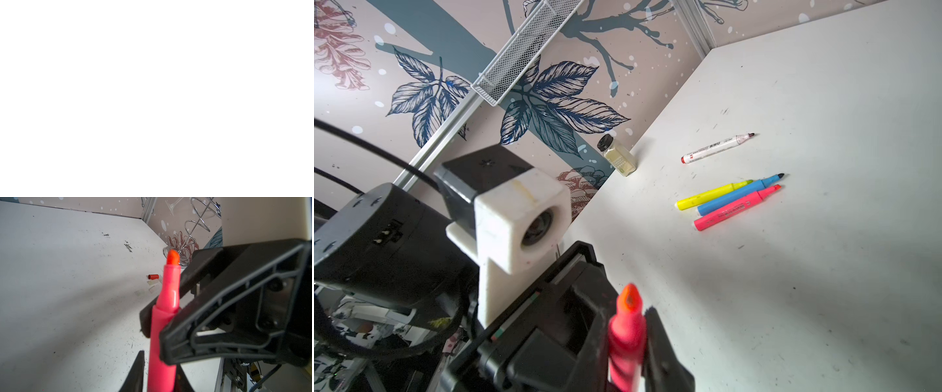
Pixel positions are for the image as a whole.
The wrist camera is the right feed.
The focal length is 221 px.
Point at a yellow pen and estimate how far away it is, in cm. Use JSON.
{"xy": [712, 194], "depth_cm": 34.4}
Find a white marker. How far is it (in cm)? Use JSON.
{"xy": [717, 147], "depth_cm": 39.2}
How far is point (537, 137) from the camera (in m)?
0.605
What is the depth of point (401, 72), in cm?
47.1
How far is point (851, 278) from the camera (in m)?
0.199
